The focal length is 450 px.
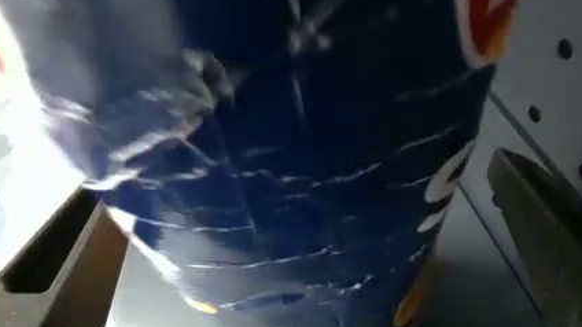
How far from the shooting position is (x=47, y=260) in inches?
3.38

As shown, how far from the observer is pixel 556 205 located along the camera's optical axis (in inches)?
3.80

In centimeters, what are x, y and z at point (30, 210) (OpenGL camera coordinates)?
(-14.4, -2.6, -24.9)

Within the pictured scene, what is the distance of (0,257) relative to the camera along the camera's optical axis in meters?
0.232

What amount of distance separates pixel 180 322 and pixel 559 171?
0.159 metres

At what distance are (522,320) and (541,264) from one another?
0.092 m

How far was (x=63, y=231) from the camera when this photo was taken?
91 mm

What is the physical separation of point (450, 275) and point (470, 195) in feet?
0.122

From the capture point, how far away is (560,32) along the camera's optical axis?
12.5cm

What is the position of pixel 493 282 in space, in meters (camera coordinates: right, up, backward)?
(0.082, -0.048, -0.185)

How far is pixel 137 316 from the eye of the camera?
20.3cm

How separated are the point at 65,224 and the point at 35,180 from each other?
200 millimetres

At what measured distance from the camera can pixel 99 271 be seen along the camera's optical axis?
9.4 centimetres

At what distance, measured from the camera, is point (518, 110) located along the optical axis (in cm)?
15.1

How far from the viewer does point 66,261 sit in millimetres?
82

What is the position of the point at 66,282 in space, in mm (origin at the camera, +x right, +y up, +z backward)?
(-40, -21, -79)

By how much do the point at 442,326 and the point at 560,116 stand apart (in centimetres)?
9.4
